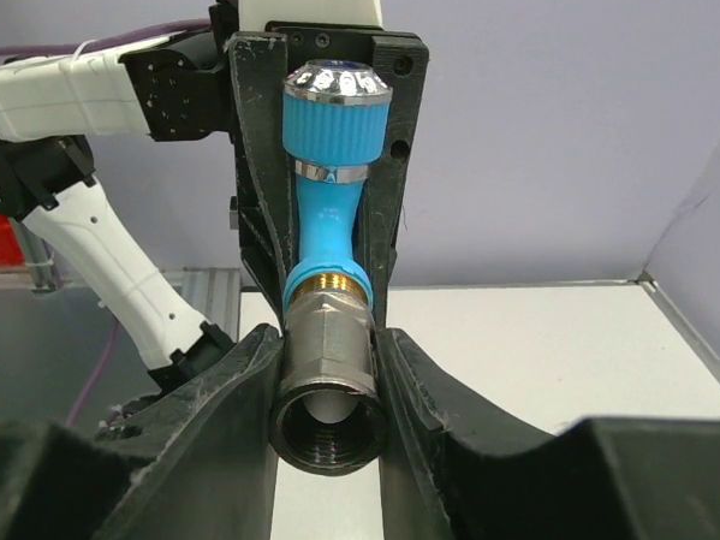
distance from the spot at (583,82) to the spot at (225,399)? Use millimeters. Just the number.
756
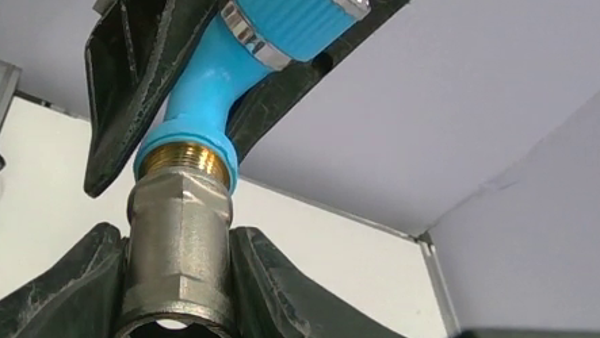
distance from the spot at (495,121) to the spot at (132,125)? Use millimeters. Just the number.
803
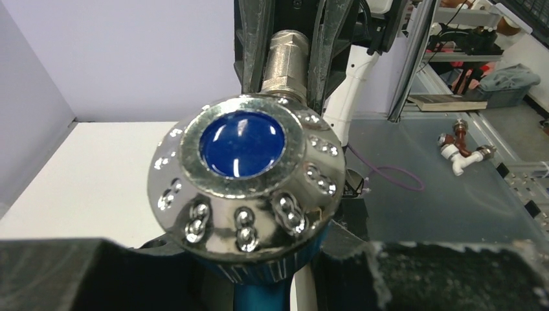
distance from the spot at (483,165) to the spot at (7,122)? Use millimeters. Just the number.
1222
